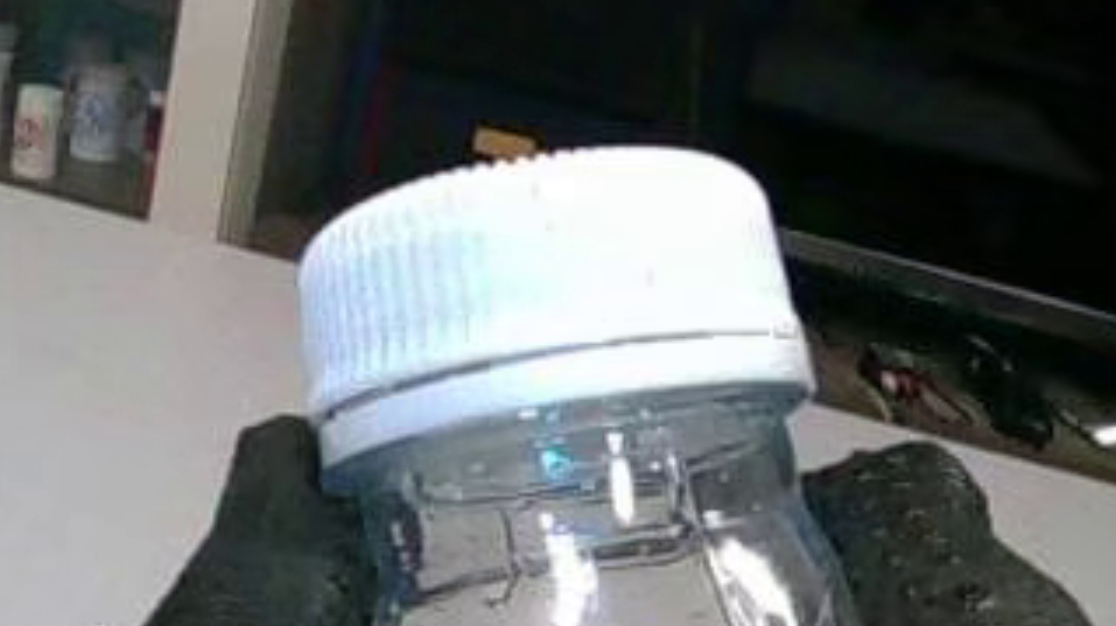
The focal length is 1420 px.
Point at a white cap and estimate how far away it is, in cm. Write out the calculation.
Pixel: (526, 285)
Endpoints: (305, 328), (779, 260)
Size in the image = √((779 - 305)² + (328 - 260)²) = 479 px
Actual size ≈ 3.0 cm
Distance from the camera = focal length × actual size / size in the image = 1420 × 3.0 / 479 = 8.9 cm
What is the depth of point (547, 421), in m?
0.082
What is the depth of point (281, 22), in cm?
108.0
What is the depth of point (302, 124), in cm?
116.6
